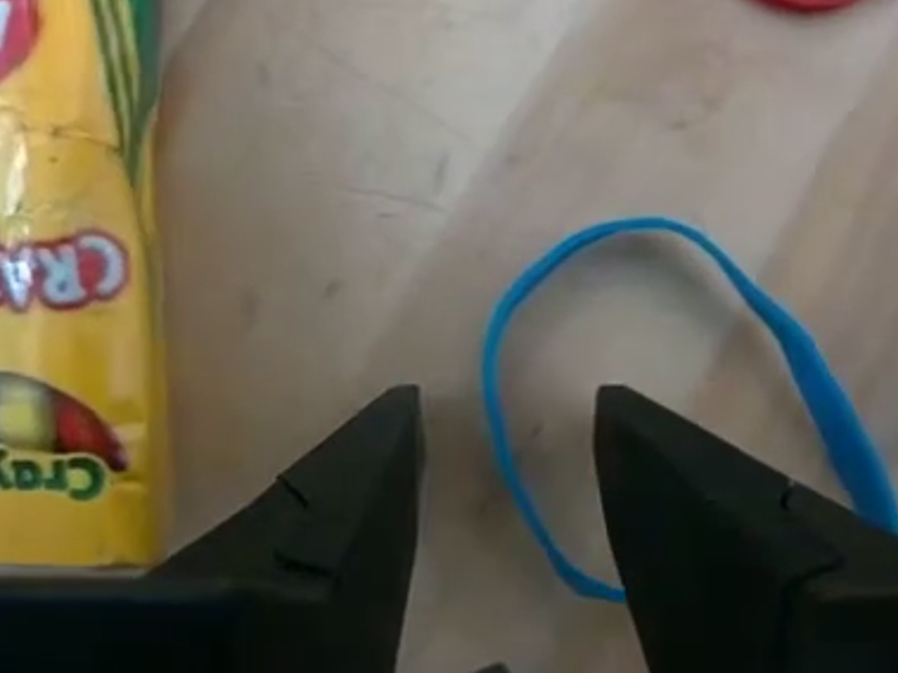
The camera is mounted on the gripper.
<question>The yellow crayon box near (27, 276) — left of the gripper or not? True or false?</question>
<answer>true</answer>
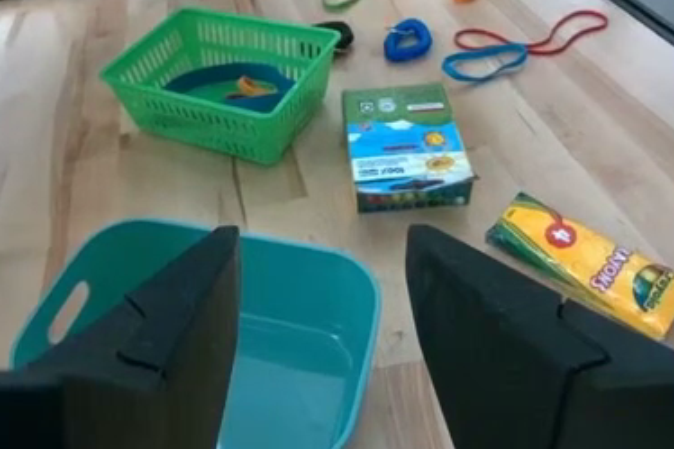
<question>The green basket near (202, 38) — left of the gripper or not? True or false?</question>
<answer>true</answer>
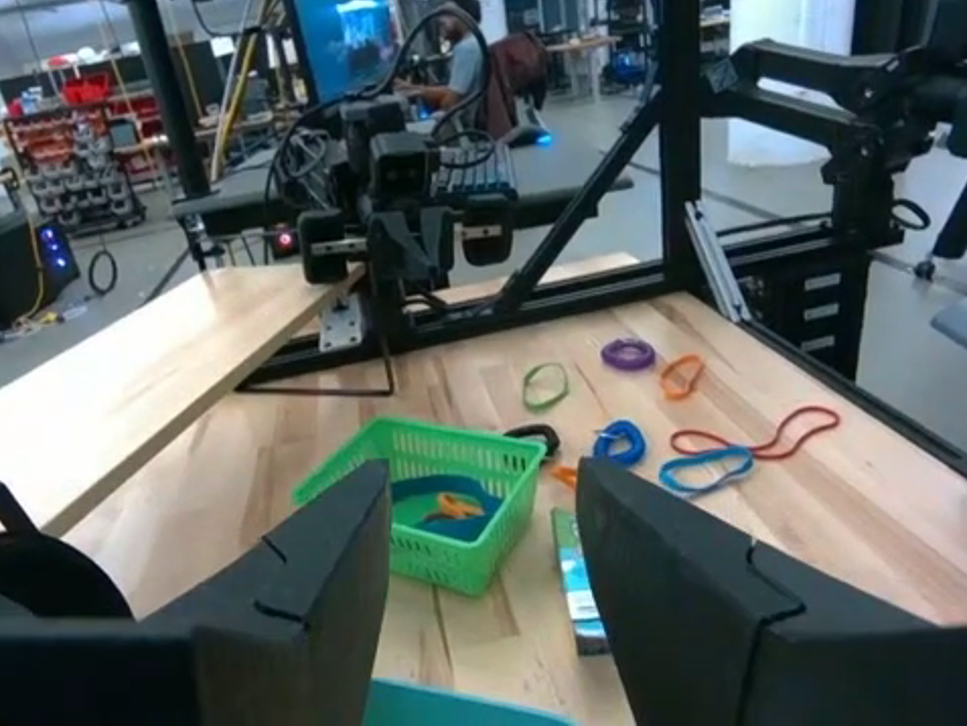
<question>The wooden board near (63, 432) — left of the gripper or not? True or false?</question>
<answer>true</answer>
